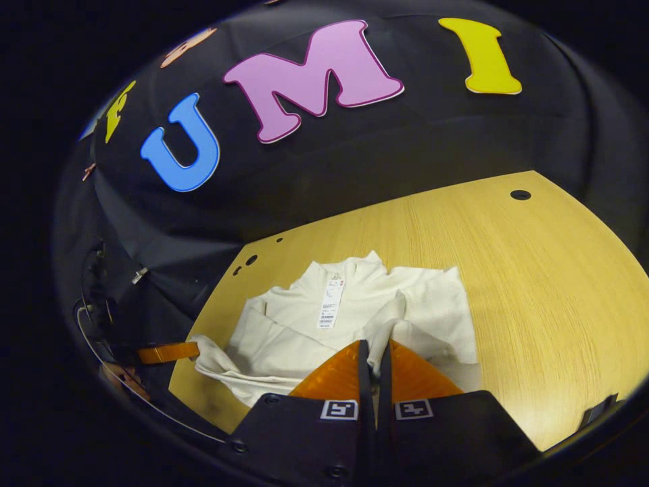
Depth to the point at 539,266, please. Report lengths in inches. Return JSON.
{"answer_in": 8.1}

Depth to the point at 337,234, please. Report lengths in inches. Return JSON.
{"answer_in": 22.3}

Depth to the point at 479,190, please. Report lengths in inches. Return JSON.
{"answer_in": 17.2}

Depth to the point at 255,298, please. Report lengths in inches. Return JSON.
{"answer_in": 18.7}

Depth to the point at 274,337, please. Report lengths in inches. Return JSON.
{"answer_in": 13.7}

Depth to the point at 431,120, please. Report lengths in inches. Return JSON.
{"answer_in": 14.4}

